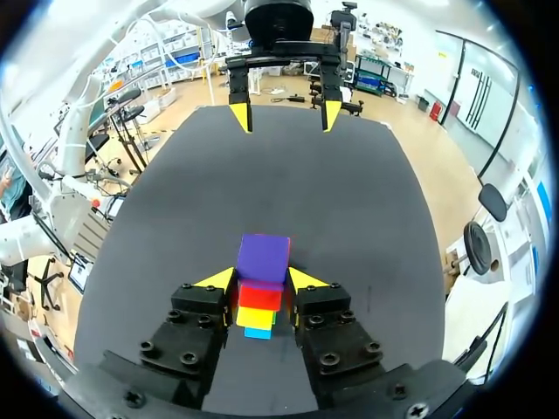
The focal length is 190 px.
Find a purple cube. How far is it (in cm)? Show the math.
Position in the image: (263, 261)
Opposite edges: (238, 255), (288, 261)
Span in pixels = √((288 − 238)² + (261 − 255)²) = 50 px
Physical span ≈ 3.0 cm
Depth = focal length × physical span / span in pixels = 190 × 3.0 / 50 = 11.4 cm
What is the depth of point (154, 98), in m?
2.394
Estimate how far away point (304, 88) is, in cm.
270.8
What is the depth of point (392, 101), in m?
2.738
